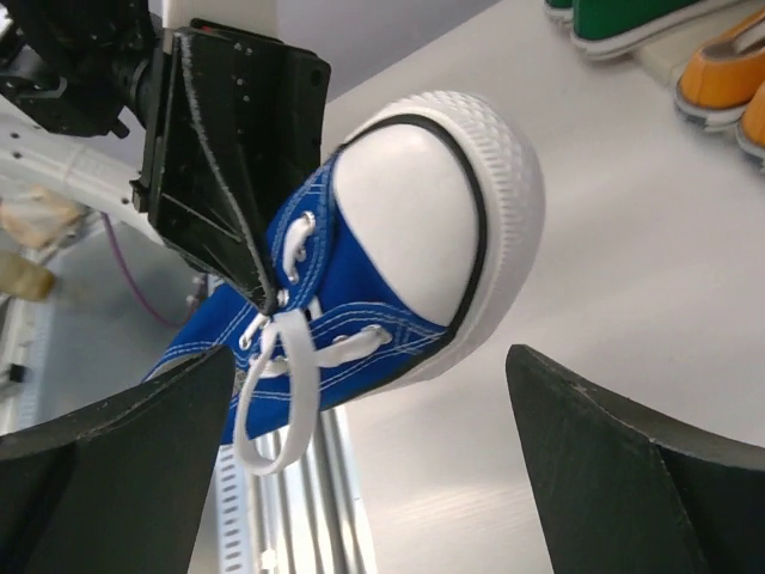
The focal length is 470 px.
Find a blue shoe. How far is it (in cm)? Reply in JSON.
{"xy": [404, 245], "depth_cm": 15.0}
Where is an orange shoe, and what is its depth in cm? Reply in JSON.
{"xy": [723, 74], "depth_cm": 36.8}
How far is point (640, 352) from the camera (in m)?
0.392
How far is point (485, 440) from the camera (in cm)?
41.6
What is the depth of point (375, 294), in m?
0.165
